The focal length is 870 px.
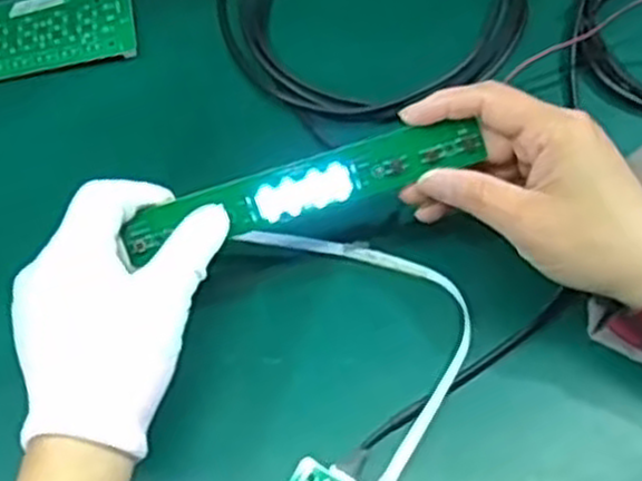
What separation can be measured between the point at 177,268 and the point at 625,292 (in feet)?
0.661

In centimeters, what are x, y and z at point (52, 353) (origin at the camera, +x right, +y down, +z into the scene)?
(-11.7, 4.9, 38.1)

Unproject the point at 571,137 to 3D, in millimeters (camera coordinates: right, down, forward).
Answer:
(110, -46, 382)

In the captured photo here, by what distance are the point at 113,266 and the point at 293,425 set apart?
0.124 meters

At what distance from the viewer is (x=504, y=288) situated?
1.475ft

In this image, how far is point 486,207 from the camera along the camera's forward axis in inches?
15.83

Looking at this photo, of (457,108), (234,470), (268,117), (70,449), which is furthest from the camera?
(268,117)

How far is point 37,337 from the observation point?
1.258 feet

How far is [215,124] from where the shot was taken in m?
0.512

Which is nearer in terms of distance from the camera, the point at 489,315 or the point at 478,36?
the point at 489,315

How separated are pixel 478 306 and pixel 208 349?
14.0 centimetres

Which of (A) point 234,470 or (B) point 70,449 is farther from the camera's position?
(A) point 234,470

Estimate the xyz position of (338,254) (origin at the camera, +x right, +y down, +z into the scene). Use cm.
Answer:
(0.9, 0.7, 46.6)

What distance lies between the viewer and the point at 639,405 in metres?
0.431

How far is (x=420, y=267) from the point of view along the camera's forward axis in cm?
46.1

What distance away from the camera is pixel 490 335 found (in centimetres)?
44.4

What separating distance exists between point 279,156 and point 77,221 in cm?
14.4

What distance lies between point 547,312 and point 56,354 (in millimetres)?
241

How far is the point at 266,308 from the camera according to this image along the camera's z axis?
0.457 meters

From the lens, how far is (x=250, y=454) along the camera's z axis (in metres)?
0.444

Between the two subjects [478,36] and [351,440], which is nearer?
[351,440]

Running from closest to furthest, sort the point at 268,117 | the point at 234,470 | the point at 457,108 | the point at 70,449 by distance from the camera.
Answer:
the point at 70,449 < the point at 457,108 < the point at 234,470 < the point at 268,117

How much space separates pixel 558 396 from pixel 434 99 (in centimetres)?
16.0
